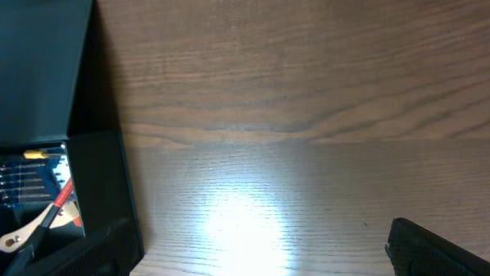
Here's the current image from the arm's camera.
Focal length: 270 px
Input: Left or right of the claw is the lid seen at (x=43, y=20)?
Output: left
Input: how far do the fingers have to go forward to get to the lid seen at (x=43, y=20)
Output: 27 centimeters
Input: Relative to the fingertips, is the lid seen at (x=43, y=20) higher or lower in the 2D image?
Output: higher
